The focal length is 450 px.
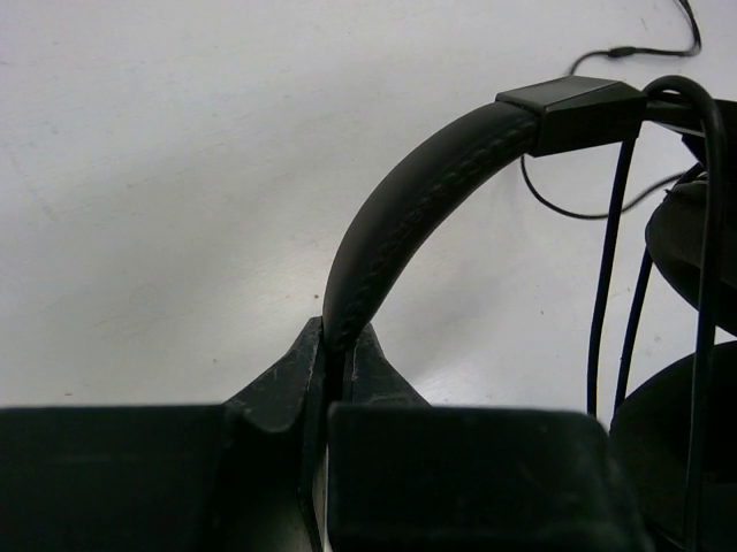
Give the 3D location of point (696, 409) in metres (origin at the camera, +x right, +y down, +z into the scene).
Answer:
(0.108, 0.042, 0.143)

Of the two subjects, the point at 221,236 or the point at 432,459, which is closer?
the point at 432,459

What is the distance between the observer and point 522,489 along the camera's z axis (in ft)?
0.102

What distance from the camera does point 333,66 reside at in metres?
0.357

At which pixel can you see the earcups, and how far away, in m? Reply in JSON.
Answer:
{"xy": [691, 242], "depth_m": 0.118}

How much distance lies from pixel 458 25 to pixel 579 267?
230 millimetres

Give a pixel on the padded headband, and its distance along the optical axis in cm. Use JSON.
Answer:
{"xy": [415, 197], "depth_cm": 9.9}

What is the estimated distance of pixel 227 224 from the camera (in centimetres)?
32.6

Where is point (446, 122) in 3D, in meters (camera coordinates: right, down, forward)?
(0.071, -0.129, 0.369)

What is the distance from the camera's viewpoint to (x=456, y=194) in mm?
98

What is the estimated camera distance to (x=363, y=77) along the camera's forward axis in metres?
0.361

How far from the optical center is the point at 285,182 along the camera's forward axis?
0.338 metres

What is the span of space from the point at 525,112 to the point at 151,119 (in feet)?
1.003

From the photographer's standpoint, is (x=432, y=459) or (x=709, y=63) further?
(x=709, y=63)

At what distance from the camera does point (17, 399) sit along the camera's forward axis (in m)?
0.287

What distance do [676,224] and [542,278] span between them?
0.255m

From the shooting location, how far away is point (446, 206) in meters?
0.099

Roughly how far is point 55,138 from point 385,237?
31.5 centimetres

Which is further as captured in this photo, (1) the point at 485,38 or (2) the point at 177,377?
(1) the point at 485,38
